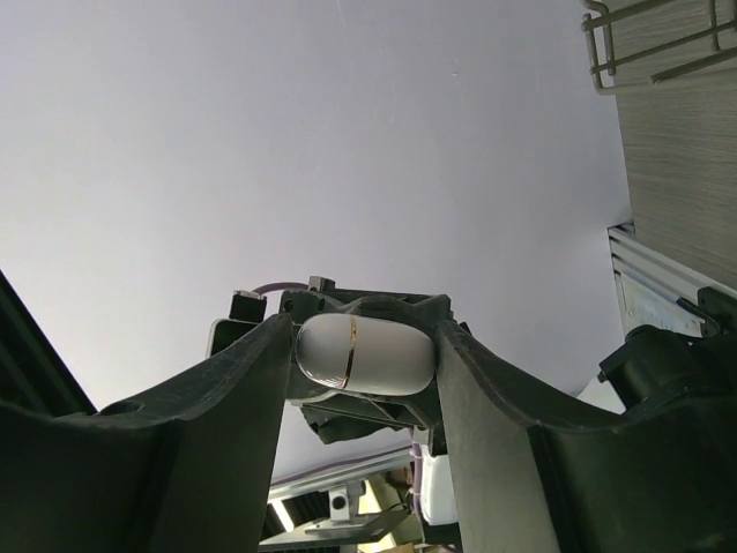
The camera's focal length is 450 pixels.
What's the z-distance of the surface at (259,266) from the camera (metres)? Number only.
0.709
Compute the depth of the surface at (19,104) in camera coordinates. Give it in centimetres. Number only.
62.0
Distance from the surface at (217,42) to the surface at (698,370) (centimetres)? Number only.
66.1
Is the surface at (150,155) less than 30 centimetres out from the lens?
no
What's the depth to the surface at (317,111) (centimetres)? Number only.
63.1
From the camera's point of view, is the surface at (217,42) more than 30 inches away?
no
